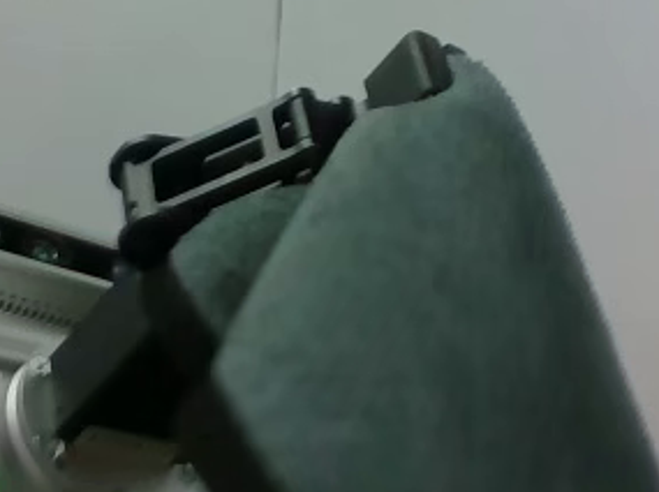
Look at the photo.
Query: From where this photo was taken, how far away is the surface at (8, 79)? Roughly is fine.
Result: 0.71 meters from the camera.
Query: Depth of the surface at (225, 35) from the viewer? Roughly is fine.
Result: Looks like 0.73 meters.
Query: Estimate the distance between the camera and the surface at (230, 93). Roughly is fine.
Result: That's 0.73 meters.
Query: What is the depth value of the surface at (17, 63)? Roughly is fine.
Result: I'd estimate 0.71 meters.
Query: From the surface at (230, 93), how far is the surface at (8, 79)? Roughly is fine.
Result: It's about 0.11 meters.
